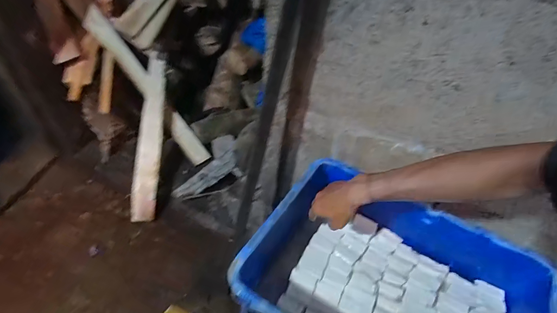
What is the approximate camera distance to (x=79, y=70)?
4.611 ft

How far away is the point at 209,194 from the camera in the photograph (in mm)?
1455

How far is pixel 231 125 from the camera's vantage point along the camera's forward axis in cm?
163.9

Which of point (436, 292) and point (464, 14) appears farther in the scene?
point (436, 292)

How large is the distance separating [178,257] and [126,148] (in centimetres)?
59.8

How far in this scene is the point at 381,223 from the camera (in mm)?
701

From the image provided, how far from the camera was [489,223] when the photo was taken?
0.693 metres

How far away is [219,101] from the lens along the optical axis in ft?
5.952

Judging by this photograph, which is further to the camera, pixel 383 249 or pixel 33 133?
pixel 33 133

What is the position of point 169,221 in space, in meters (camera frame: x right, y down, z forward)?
(-0.501, 0.300, 1.420)

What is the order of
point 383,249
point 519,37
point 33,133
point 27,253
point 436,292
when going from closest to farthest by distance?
point 519,37 → point 436,292 → point 383,249 → point 27,253 → point 33,133

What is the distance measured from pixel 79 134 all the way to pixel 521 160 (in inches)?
67.46

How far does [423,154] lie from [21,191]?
1.735 m

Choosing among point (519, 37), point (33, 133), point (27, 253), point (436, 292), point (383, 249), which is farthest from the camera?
point (33, 133)

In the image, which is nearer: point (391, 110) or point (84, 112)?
point (391, 110)

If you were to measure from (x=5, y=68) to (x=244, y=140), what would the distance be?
1.076 meters

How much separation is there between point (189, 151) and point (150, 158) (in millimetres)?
202

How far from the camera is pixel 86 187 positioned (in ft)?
5.035

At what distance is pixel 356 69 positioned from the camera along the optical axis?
61.8cm

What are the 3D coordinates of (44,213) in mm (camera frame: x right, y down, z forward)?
(-1132, 275, 1497)

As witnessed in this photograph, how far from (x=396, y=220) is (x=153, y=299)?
3.289 ft

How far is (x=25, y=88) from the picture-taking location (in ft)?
4.479

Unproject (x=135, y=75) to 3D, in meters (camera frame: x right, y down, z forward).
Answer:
(-0.689, -0.390, 1.492)
